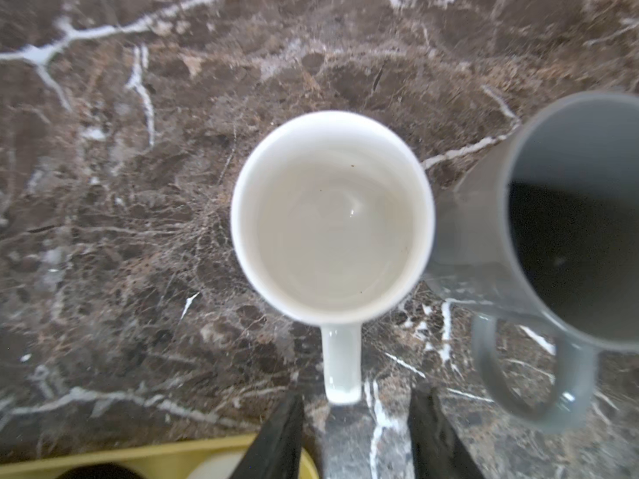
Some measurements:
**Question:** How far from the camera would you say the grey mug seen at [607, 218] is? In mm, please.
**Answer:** 116

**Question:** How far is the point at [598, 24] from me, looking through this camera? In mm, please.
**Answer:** 205

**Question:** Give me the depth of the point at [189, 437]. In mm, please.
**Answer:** 195

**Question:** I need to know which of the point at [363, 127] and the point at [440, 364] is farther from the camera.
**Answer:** point at [440, 364]

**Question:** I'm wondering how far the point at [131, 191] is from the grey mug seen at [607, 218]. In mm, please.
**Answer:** 275

